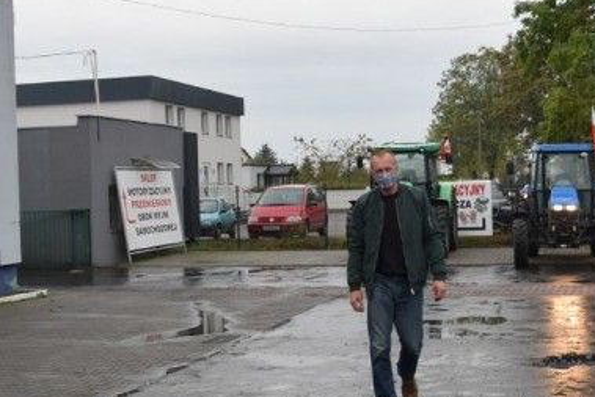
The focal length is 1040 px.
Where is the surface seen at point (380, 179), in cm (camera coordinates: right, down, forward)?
(60, -13, 742)

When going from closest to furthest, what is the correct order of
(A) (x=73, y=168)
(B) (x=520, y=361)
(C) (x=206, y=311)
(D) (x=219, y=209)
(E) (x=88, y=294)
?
(B) (x=520, y=361)
(C) (x=206, y=311)
(E) (x=88, y=294)
(A) (x=73, y=168)
(D) (x=219, y=209)

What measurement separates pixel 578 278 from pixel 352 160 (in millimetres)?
48498

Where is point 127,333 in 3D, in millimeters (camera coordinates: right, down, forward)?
(-2016, 1612, 12518)

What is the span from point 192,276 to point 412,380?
46.6 ft

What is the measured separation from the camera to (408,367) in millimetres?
7650

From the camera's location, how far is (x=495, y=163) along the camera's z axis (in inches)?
3036

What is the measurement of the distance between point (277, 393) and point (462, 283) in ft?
32.8

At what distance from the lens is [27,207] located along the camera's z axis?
25.6 metres

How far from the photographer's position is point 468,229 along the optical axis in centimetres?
2868

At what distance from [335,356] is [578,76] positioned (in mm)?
27151

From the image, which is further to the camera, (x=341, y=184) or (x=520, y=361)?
(x=341, y=184)

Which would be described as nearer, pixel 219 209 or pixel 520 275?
pixel 520 275

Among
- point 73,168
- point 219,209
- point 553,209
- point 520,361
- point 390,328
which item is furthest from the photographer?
point 219,209

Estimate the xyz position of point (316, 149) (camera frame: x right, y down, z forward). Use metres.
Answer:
(1.29, -3.25, 69.48)

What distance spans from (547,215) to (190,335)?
11419 mm

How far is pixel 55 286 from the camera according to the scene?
2003cm

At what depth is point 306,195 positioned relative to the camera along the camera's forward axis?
33.6 metres

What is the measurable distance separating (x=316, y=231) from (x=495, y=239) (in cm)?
753

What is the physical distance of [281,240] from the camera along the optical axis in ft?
99.7

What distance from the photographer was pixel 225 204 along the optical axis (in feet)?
130

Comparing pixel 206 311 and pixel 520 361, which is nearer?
pixel 520 361

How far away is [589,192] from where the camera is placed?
72.0 feet
